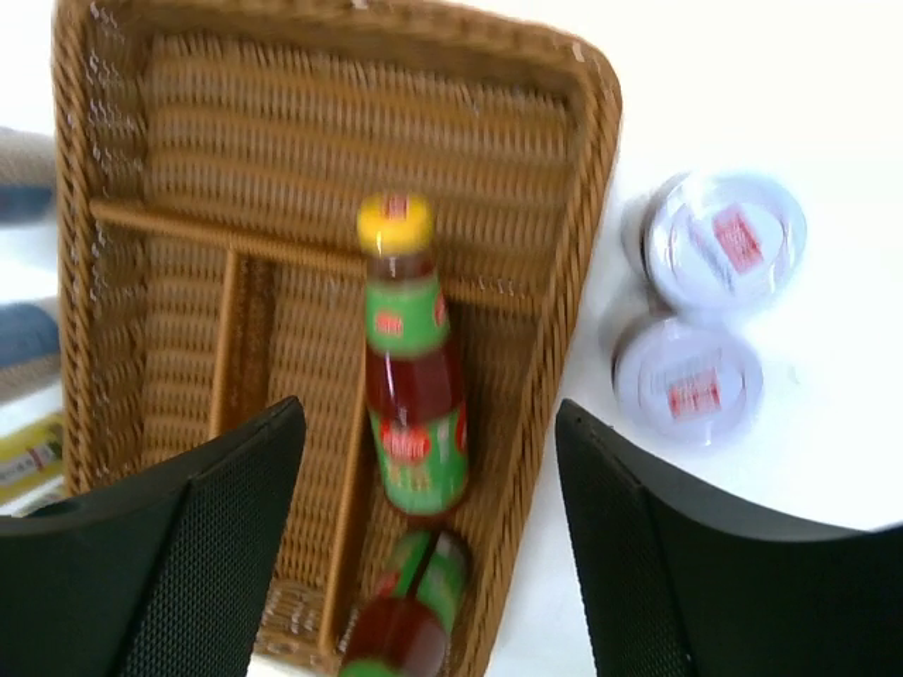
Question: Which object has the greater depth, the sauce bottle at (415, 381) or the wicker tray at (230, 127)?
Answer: wicker tray

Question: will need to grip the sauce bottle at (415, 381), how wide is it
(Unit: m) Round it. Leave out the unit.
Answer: 0.05

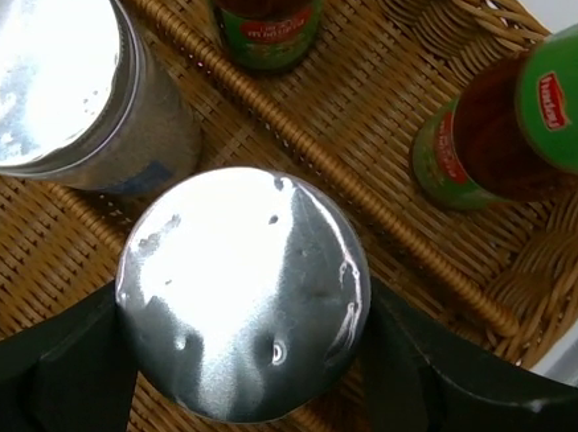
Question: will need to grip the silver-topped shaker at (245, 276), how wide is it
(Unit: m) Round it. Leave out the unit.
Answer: 0.06

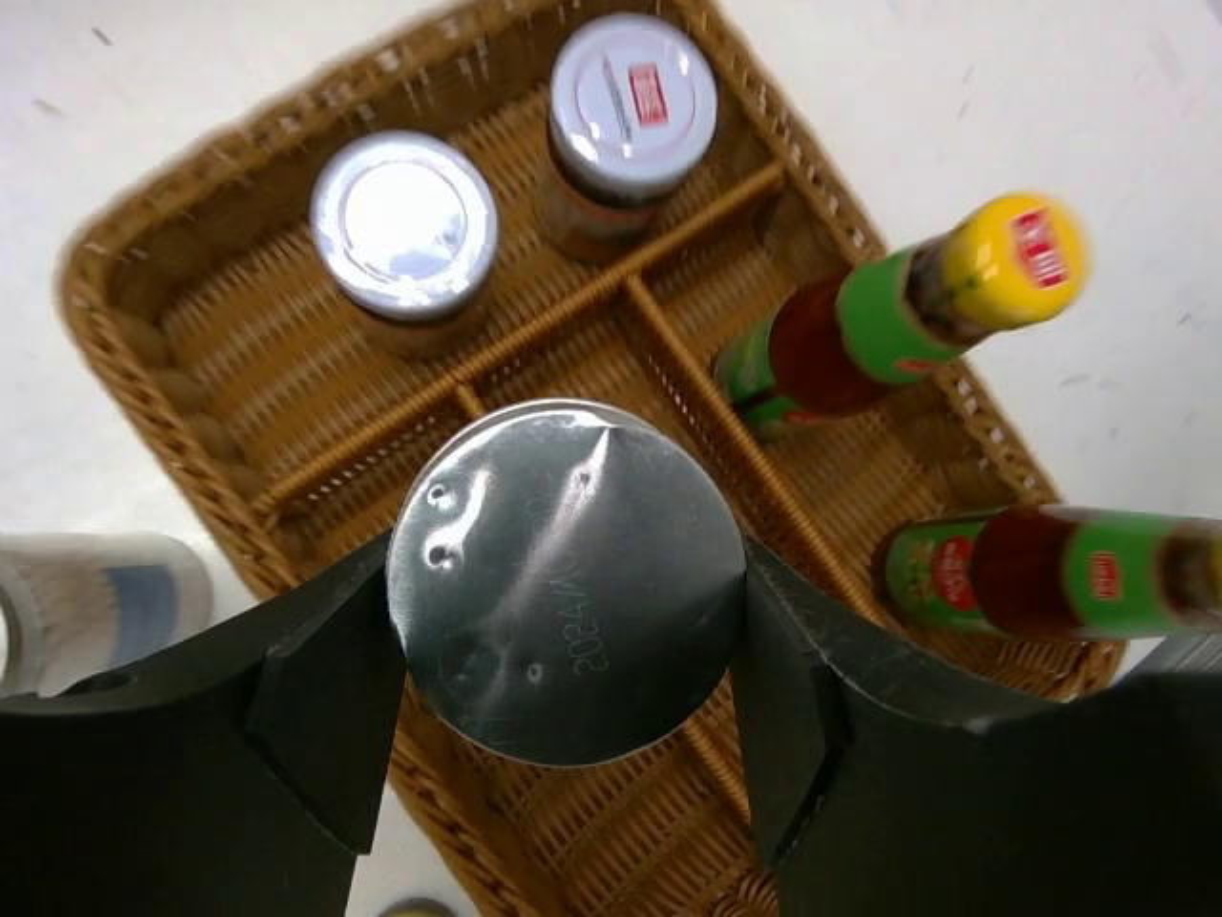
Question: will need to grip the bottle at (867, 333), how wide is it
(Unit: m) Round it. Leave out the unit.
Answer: 0.04

